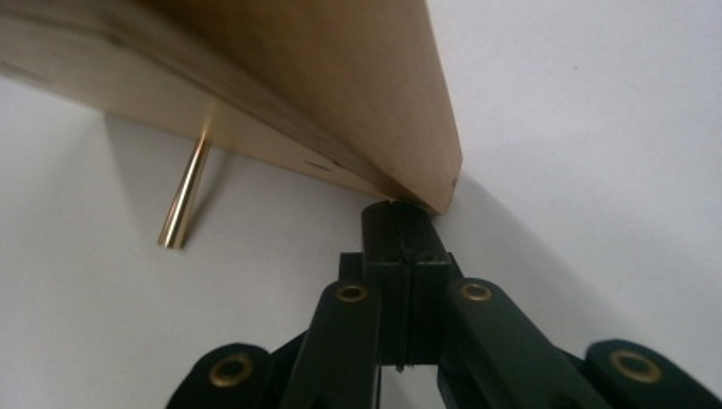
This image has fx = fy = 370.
Depth-wise, pixel <179, 336> exceeds pixel <225, 346> by 5.9 cm.
Depth-wise, pixel <85, 109> exceeds pixel <128, 321> by 5.6 cm.
Along the camera's viewing axis, the brass peg located at <186, 196> is 14.3 cm out.
Along the camera's viewing axis, pixel <446, 46> is 16.3 cm out.
The scene depth at pixel <87, 253> is 13.9 cm.
The distance between the lens and pixel <700, 152> is 12.3 cm.
